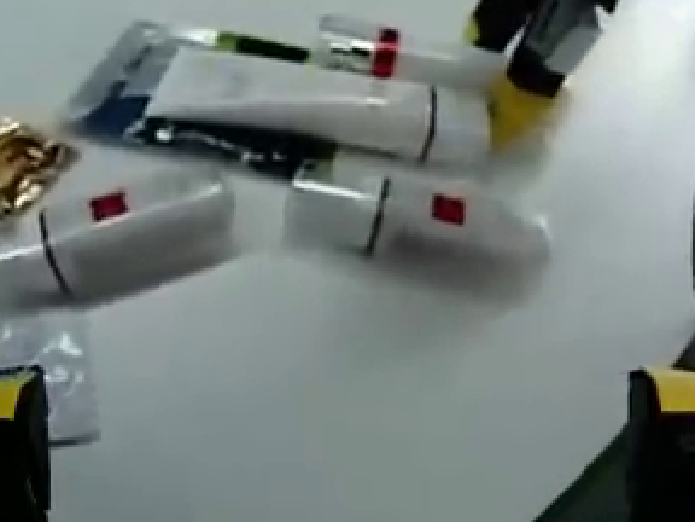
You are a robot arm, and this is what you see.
Which is nearest the camera out of the spot at pixel (x=370, y=431) and the spot at pixel (x=264, y=199)?
Answer:
the spot at pixel (x=370, y=431)
How far off is the spot at pixel (x=447, y=339) from the spot at pixel (x=184, y=385) in centimetres?
Answer:
11.1 centimetres
The spot at pixel (x=184, y=385) — depth in centimetres?
Answer:
18.8 centimetres
What is the depth value of the spot at pixel (x=655, y=131) in centimetres?
Answer:
35.1 centimetres
What's the straight distance from the spot at pixel (x=623, y=109) over to the spot at pixel (x=486, y=242) in centimetres?
Answer:
23.9 centimetres
How far does the spot at pixel (x=655, y=131) sit from the spot at pixel (x=264, y=199) in centimetres?
Answer:
31.7 centimetres
How far is the spot at pixel (x=623, y=109) from me, looking through this camera in centimetres?
Answer:
35.7 centimetres
What's the depth of the spot at pixel (x=447, y=339) in this frame in centimetres?
Answer:
22.0 centimetres
